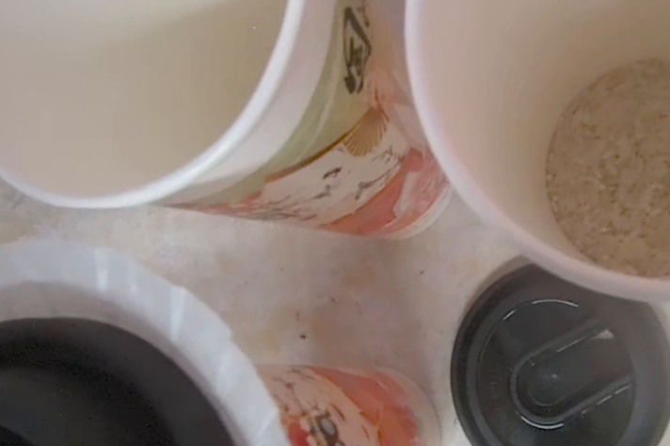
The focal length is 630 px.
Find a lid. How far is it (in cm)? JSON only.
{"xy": [561, 355], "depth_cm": 24.9}
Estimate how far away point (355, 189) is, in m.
0.183
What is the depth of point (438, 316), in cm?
28.1
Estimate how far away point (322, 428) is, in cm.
16.4
